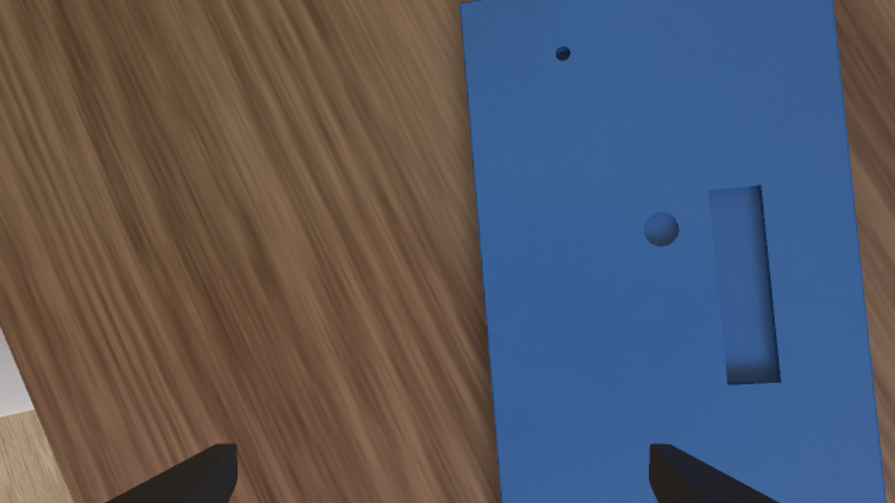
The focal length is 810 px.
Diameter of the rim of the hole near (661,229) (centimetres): 0.9
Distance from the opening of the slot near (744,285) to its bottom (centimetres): 0.5
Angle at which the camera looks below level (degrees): 77
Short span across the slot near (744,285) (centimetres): 1.3
